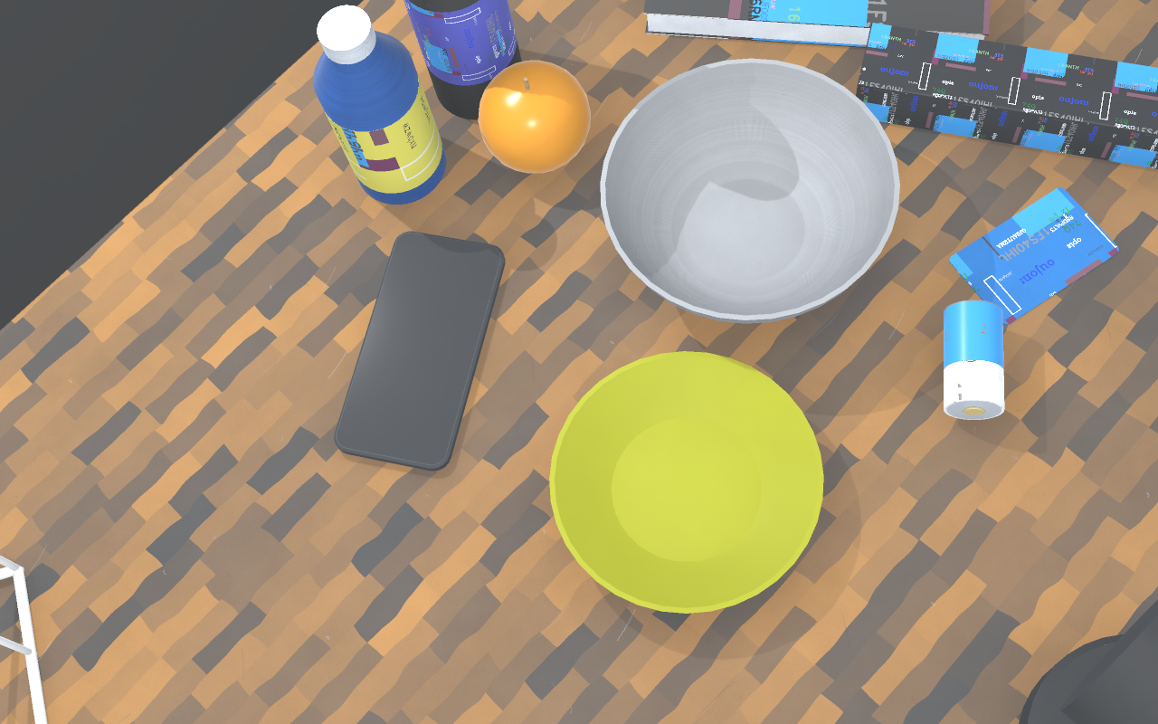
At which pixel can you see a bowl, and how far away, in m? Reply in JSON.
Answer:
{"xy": [750, 190], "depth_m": 0.869}

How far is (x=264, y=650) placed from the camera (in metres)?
0.793

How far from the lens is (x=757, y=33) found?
910 mm

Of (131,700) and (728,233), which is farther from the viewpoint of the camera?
(728,233)

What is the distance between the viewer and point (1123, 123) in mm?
823

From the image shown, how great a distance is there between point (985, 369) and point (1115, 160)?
0.585ft

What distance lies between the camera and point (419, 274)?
0.865 meters

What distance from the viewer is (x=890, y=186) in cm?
80.4

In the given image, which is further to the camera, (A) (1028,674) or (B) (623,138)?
(B) (623,138)

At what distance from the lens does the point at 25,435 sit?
858 mm

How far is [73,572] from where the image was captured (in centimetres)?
82.2

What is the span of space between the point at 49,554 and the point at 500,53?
1.324ft

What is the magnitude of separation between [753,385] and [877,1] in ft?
0.896

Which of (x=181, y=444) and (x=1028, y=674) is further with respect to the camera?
(x=181, y=444)

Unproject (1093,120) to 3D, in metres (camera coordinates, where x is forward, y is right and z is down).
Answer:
(0.825, 0.303, -0.142)

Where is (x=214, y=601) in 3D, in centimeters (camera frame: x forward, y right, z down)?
(80.7, -20.9, 13.8)

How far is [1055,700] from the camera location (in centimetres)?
70.7

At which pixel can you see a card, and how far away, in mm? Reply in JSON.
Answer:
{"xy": [1034, 254], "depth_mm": 837}

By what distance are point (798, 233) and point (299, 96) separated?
343mm
